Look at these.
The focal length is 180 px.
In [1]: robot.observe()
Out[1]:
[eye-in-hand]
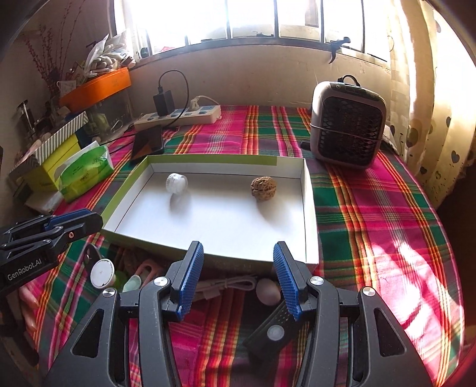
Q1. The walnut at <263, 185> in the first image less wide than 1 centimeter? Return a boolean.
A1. False

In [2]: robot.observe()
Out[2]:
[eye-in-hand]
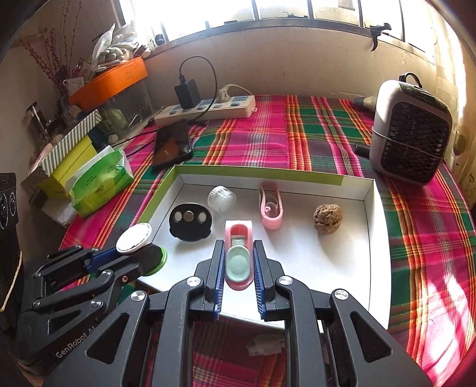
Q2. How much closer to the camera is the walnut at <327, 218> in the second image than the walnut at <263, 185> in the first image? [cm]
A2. 5.8 centimeters

